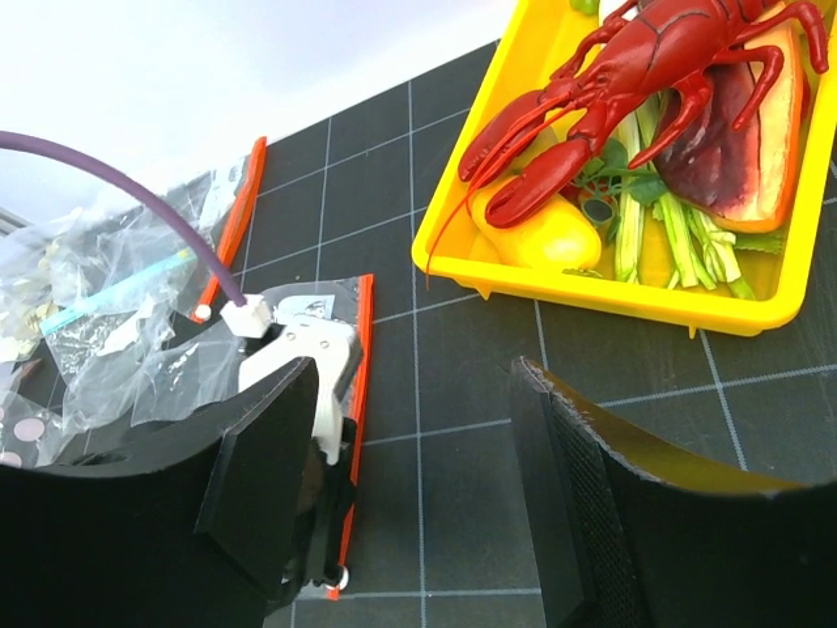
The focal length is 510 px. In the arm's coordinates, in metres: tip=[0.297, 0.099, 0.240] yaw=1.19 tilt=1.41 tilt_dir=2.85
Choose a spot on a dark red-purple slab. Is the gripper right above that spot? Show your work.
Dark red-purple slab: at (733, 144)
Going straight down, the gripper lands at: (584, 497)
Gap right in the image ≈ 0.132 m
Gap up in the image ≈ 0.181 m
Image right, in the arm's axes = (cos(yaw), sin(yaw)) = (cos(1.19), sin(1.19)) = (0.372, 0.928)
Image up, in the arm's axes = (-sin(yaw), cos(yaw)) = (-0.928, 0.372)
Move = gap right × image right + gap up × image up = 0.132 × (0.372, 0.928) + 0.181 × (-0.928, 0.372) = (-0.119, 0.190) m
New position = tip + move = (0.297, 0.099) + (-0.119, 0.190) = (0.178, 0.289) m
Distance to move = √((-0.119)² + 0.190²) = 0.224 m
Lined up (within 0.02 m)? 0.224 ≥ 0.02, so no
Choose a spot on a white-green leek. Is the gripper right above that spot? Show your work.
White-green leek: at (629, 223)
Going straight down, the gripper lands at: (584, 497)
Gap right in the image ≈ 0.065 m
Gap up in the image ≈ 0.177 m
Image right, in the arm's axes = (cos(yaw), sin(yaw)) = (cos(1.19), sin(1.19)) = (0.372, 0.928)
Image up, in the arm's axes = (-sin(yaw), cos(yaw)) = (-0.928, 0.372)
Move = gap right × image right + gap up × image up = 0.065 × (0.372, 0.928) + 0.177 × (-0.928, 0.372) = (-0.140, 0.126) m
New position = tip + move = (0.297, 0.099) + (-0.140, 0.126) = (0.157, 0.225) m
Distance to move = √((-0.140)² + 0.126²) = 0.188 m
Lined up (within 0.02 m)? 0.188 ≥ 0.02, so no
